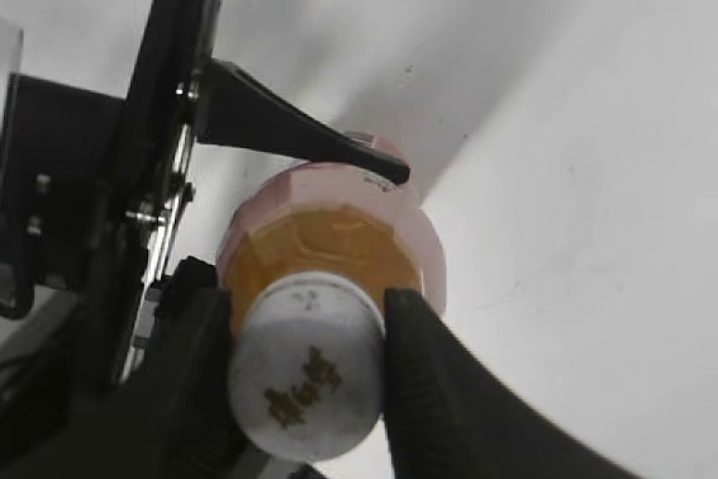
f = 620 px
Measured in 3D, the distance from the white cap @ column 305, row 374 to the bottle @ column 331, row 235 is 43 millimeters.
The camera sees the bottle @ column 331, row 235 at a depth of 141 millimeters.
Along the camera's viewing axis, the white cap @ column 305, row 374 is 105 millimeters out.
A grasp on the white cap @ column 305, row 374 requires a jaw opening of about 26 millimeters.
